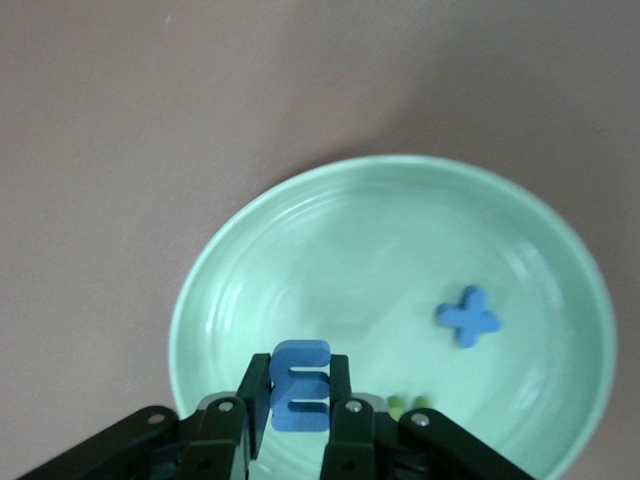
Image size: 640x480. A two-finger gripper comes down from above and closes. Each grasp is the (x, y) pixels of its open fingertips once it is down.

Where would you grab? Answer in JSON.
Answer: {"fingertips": [[430, 269], [503, 359]]}

